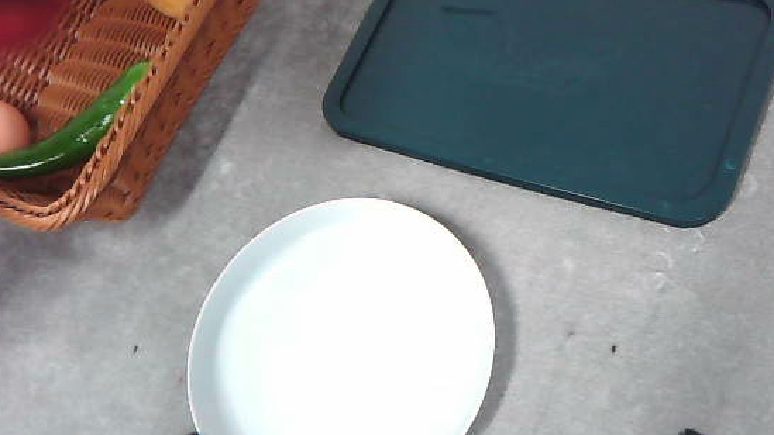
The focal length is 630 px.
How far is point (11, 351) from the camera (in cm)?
44.8
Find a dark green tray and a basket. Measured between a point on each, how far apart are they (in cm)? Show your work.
Dark green tray: at (563, 83), depth: about 40.5 cm
Basket: at (113, 90), depth: about 42.1 cm
Offset across the image: about 29.3 cm
Depth offset = 42.1 - 40.5 = 1.6 cm
Straight-line distance = sqrt(offset across the image^2 + depth offset^2) = sqrt(29.3^2 + 1.6^2) = 29.3 cm
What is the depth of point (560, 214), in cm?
38.0
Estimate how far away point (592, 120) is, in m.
0.391
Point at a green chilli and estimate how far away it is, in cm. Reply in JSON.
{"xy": [66, 135], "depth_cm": 41.6}
